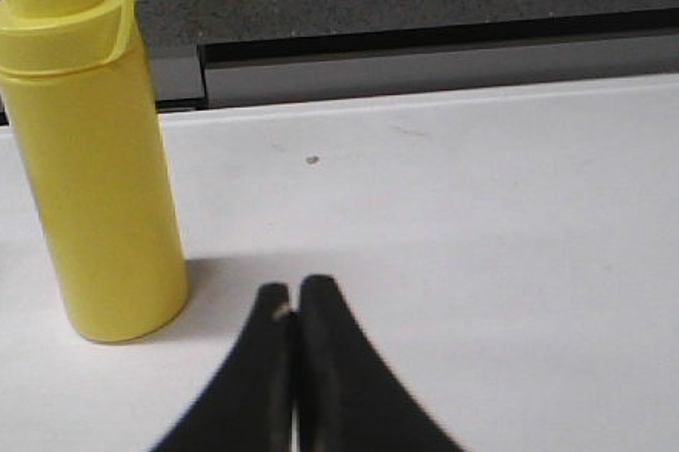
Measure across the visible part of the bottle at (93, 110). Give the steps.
Physical size: about 6.1 cm
Edge pixels: (8, 118), (155, 105)
Apparent size = sqrt((155 - 8)^2 + (118 - 105)^2) = 148 px
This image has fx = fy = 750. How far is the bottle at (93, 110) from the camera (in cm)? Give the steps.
Distance = focal length * physical size / apparent size = 750 * 6.1 / 148 = 30.9 cm
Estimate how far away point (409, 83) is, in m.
0.598
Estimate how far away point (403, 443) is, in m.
0.071
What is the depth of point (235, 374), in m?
0.085
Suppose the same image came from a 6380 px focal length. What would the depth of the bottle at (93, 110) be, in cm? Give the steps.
Distance = focal length * physical size / apparent size = 6380 * 6.1 / 148 = 263.0 cm
